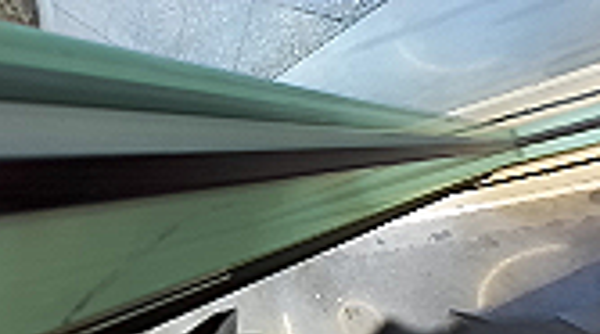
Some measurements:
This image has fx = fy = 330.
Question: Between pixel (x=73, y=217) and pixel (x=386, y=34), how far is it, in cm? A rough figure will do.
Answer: 104

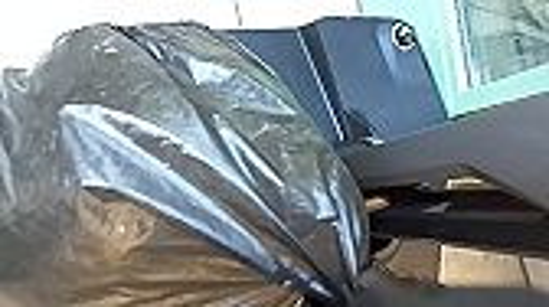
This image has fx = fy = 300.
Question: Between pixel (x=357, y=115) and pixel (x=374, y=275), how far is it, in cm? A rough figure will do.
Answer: 44

